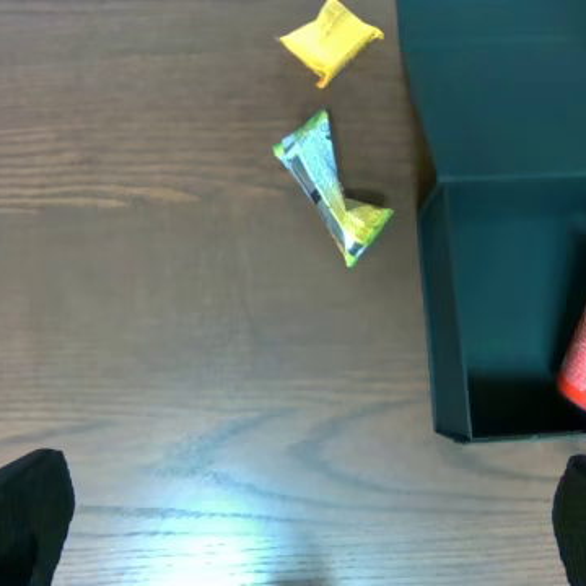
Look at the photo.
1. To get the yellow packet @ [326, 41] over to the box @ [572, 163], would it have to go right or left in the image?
Right
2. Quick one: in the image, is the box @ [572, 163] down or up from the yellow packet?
Down
